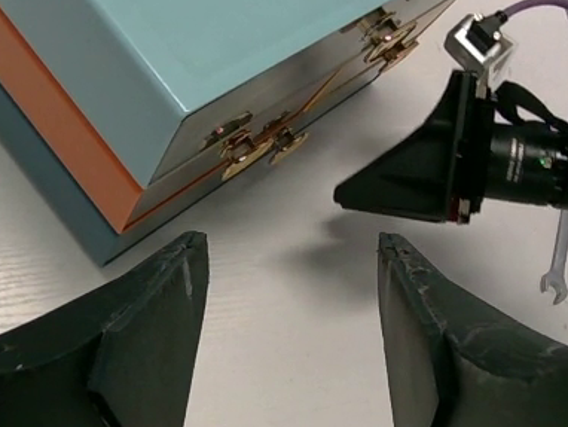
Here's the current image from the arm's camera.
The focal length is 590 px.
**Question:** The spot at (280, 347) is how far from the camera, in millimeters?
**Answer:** 457 mm

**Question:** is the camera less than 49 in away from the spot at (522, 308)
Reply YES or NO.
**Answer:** YES

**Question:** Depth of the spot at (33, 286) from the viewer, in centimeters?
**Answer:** 40.3 cm

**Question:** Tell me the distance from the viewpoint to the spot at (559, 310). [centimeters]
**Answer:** 58.8 cm

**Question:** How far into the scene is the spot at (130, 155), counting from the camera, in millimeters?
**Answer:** 277 mm

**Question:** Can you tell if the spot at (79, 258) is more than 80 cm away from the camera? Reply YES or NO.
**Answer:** NO

